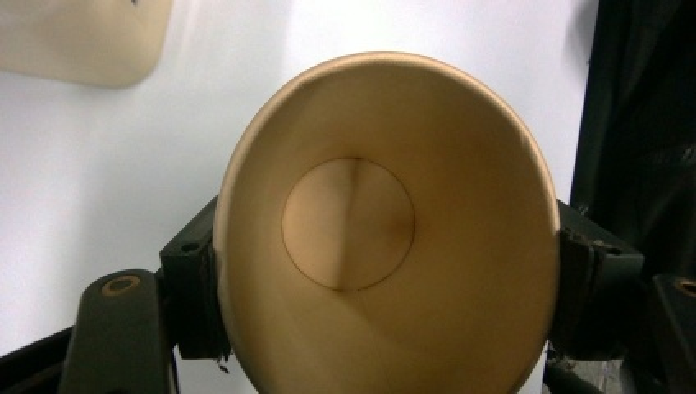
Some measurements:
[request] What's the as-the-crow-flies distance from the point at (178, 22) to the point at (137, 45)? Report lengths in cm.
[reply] 4 centimetres
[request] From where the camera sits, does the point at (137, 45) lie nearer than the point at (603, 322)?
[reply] no
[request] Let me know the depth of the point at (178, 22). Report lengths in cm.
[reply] 21 centimetres
